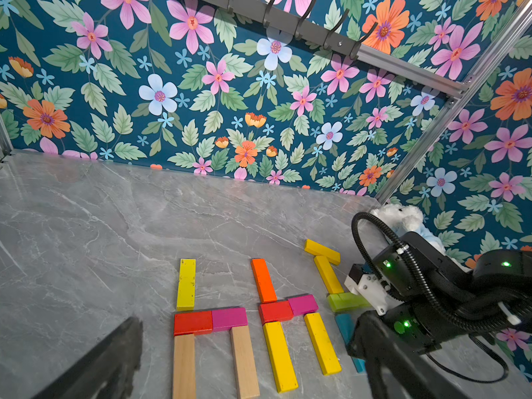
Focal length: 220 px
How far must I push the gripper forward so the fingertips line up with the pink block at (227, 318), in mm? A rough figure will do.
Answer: 193 millimetres.
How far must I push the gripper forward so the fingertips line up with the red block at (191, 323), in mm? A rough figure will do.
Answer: 173 millimetres.
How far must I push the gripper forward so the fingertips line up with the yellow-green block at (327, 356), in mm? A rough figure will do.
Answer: 166 millimetres.
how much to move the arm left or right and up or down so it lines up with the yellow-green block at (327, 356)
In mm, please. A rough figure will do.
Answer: 123 millimetres right, 308 millimetres down.
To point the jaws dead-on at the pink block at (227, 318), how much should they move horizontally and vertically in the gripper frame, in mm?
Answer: 48 millimetres left, 251 millimetres down.
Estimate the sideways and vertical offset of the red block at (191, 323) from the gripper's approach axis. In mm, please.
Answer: 102 millimetres left, 237 millimetres down.
